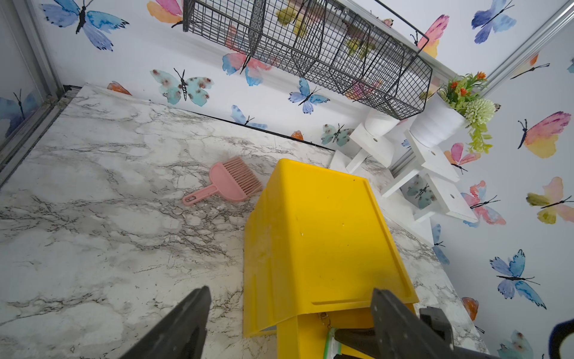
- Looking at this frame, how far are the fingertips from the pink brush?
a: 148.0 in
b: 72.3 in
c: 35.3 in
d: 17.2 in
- d
